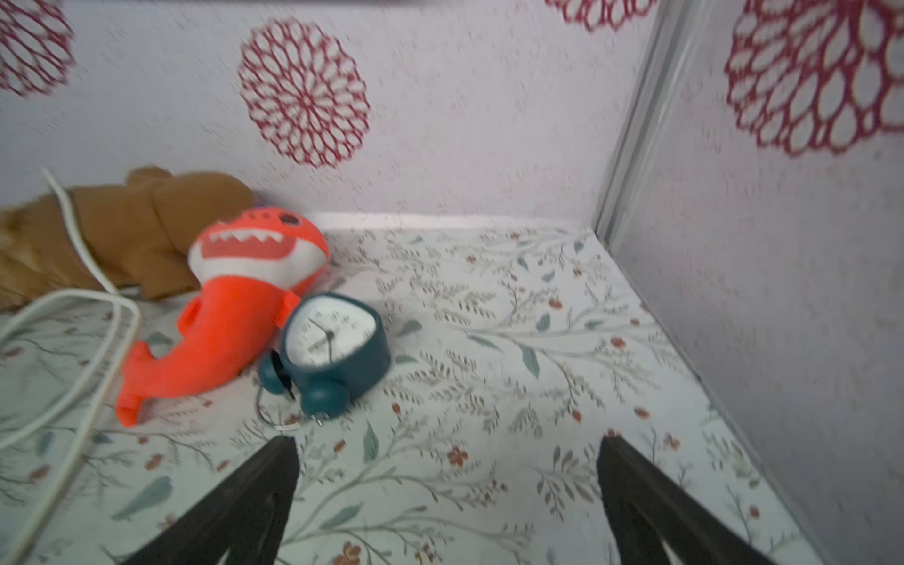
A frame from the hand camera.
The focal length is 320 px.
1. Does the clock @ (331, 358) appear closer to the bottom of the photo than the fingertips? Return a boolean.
False
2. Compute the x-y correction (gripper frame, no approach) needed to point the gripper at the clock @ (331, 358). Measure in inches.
3.9 in to the left, 3.4 in down
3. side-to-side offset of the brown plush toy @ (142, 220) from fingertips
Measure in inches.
13.5 in to the left
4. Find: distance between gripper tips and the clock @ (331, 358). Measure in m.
0.197 m
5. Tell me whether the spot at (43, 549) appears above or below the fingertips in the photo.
Below
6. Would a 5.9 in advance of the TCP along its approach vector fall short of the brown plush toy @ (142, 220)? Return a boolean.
True
